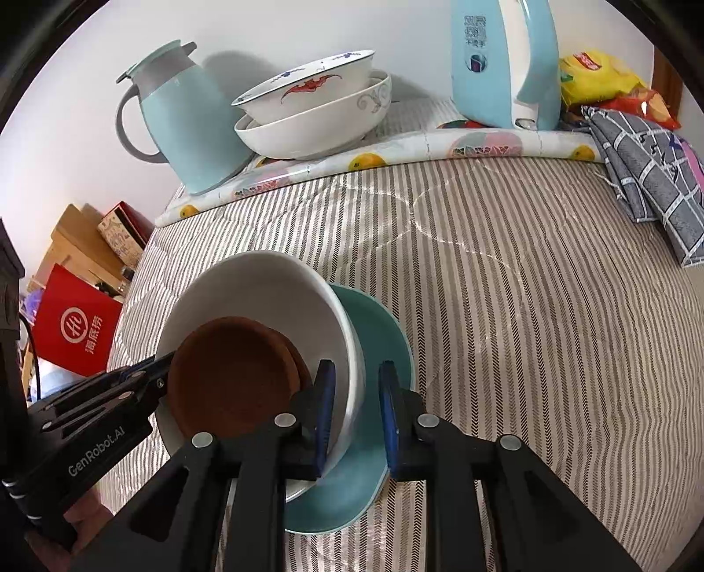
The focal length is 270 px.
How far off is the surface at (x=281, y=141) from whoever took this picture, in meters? ~0.229 m
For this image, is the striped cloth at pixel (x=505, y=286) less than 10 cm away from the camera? No
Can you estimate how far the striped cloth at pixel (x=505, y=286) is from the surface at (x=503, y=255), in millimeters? ~27 mm
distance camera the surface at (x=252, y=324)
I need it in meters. ~0.123 m
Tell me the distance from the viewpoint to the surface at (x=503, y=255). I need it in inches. ~7.1 in
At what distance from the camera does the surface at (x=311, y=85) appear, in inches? ~7.5 in
